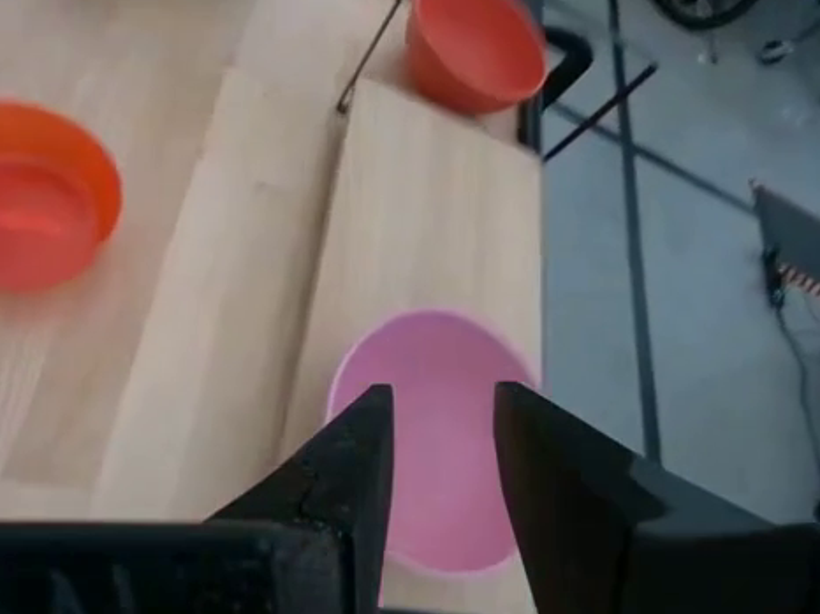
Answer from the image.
* **fingers to the pink bowl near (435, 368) forward along the tool axis (cm):** 23
